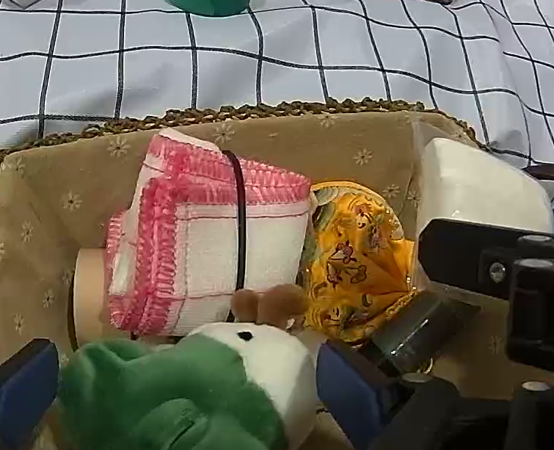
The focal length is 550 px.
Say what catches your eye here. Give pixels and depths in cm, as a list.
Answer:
- pink-edged folded cloth (209, 236): 20.0 cm
- green-and-white plush toy (187, 404): 14.1 cm
- yellow patterned pouch (356, 265): 25.0 cm

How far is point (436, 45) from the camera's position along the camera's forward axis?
309 mm

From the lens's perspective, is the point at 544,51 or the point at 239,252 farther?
the point at 544,51

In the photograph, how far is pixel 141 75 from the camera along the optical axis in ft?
0.779

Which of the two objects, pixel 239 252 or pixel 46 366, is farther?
pixel 239 252

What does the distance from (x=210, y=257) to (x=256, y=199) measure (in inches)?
1.24

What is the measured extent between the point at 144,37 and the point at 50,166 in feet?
0.268

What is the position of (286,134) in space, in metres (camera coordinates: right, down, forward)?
(0.005, -0.042, 0.253)

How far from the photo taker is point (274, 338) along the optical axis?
6.31 inches

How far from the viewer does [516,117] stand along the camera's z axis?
30.5 cm

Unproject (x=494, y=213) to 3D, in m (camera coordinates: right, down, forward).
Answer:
(0.073, -0.004, 0.174)

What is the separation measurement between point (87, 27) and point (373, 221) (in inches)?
6.80

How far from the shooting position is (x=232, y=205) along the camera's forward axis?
0.687ft

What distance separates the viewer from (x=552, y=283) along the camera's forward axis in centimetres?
9.6

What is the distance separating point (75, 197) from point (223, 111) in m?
0.078

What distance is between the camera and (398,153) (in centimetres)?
27.6

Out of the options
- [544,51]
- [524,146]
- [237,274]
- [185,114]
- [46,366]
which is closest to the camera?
[46,366]

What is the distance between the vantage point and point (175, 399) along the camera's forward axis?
142 mm
